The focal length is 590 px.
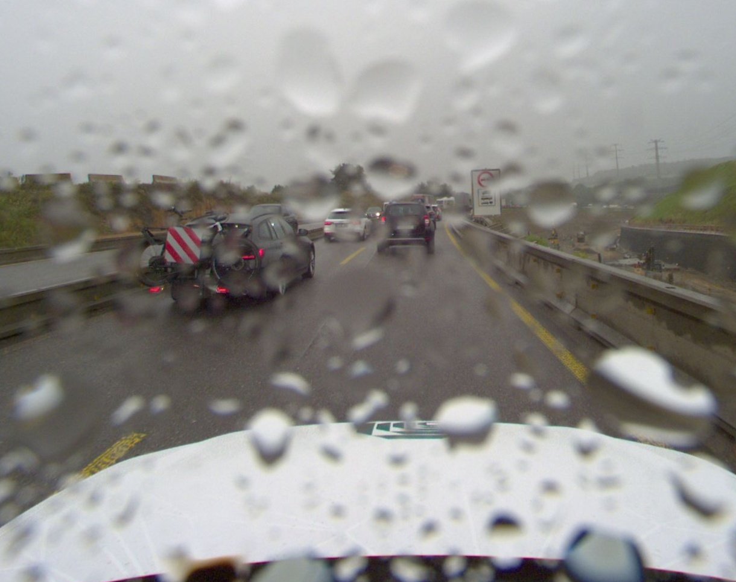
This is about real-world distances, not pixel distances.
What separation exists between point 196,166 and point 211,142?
0.39 m

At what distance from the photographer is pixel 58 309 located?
7.86 m

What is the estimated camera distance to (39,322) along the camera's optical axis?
8035 mm

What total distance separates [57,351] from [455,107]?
65.5ft

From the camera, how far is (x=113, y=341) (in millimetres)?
7921

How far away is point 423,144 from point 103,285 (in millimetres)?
18728

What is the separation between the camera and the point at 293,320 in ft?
27.3

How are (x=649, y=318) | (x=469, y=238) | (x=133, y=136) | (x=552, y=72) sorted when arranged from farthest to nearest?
1. (x=552, y=72)
2. (x=469, y=238)
3. (x=133, y=136)
4. (x=649, y=318)

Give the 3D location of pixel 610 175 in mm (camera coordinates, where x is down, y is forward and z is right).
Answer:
(-4687, 23123, 9965)

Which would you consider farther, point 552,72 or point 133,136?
point 552,72

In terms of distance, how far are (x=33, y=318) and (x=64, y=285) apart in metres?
0.60

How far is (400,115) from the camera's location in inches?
960

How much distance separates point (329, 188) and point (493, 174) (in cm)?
706

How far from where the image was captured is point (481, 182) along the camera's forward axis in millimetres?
24679

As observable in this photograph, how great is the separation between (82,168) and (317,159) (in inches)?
666

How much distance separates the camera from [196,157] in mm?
7985

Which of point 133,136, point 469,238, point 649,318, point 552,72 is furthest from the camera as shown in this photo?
point 552,72

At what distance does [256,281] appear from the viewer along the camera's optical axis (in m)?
8.40

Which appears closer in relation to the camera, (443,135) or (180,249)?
(180,249)

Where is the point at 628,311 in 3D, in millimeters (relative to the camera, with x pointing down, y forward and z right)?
(174, 5459, 2450)

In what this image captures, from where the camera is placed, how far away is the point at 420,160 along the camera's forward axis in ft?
81.6

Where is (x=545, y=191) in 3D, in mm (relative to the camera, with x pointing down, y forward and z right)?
(-4197, 24081, 7535)

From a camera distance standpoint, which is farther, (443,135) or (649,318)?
(443,135)
